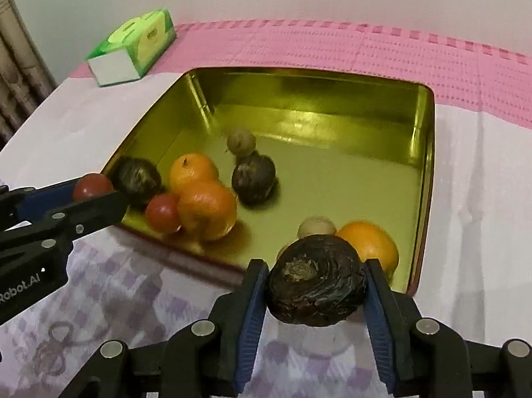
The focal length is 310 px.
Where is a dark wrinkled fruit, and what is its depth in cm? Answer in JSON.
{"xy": [316, 284], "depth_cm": 10.2}
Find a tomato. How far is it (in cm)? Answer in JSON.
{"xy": [161, 210], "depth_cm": 20.8}
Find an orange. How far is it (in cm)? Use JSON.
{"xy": [206, 203], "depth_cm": 19.4}
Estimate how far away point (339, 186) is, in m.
0.240
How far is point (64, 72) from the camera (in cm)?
74.7
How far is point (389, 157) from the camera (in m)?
0.252
